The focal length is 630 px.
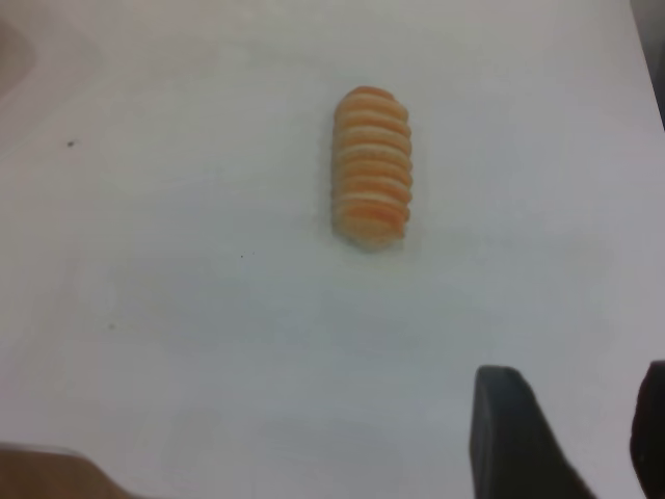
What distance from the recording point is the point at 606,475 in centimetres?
41.7

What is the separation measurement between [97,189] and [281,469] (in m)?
0.26

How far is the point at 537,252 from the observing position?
50.2 centimetres

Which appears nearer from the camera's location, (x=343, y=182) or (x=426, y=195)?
(x=343, y=182)

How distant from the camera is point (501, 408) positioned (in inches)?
4.15

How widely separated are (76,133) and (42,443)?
10.08 inches

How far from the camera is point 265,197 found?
1.680 ft

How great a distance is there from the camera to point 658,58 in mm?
731

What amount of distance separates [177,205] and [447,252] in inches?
8.52

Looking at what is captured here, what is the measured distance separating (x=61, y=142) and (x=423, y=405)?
0.36 metres

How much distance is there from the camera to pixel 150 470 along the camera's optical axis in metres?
0.40

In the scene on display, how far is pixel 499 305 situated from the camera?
1.560 feet

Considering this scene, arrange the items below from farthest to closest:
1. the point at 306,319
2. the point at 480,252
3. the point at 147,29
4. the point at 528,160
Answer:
the point at 147,29 > the point at 528,160 > the point at 480,252 > the point at 306,319

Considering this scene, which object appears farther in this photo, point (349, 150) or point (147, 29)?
point (147, 29)

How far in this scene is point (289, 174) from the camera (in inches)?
20.68

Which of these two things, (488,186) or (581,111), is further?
(581,111)

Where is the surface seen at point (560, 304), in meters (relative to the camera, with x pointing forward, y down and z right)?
(0.479, 0.038, 0.176)

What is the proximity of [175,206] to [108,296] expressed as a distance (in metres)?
0.09

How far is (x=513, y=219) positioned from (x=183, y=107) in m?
0.30

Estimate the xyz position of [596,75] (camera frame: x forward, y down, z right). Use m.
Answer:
(0.606, -0.170, 0.256)

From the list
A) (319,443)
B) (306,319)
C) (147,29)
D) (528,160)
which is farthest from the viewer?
(147,29)

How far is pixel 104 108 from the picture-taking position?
0.55 metres

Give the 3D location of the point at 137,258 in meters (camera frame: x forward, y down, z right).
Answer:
(0.476, 0.003, -0.142)
